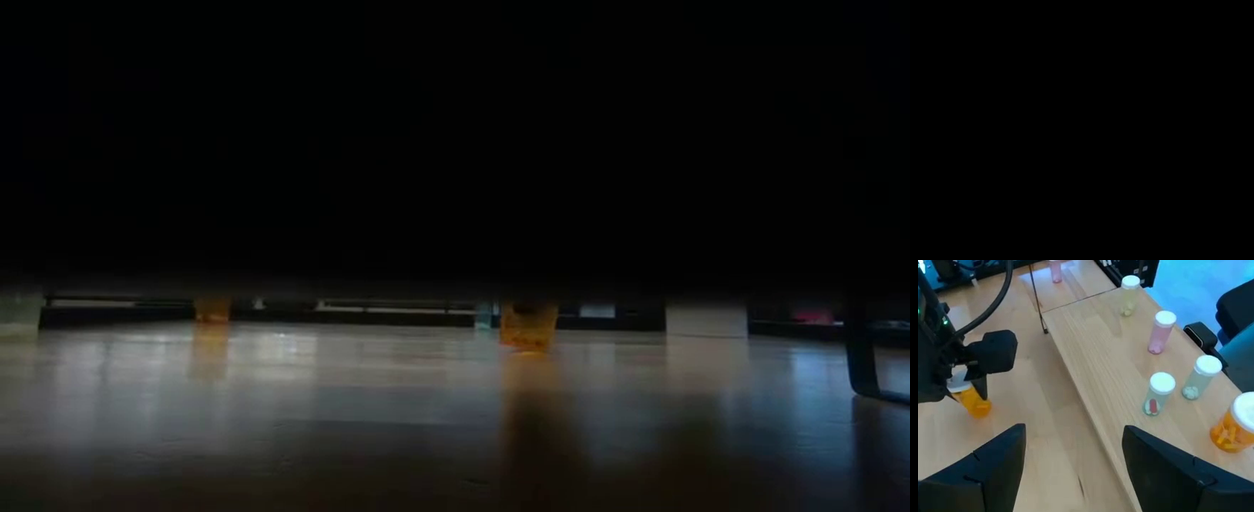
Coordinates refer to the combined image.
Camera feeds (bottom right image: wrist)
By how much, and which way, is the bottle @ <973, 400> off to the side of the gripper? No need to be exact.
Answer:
left by 5 inches
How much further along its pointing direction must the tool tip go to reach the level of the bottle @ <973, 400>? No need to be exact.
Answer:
around 9 inches
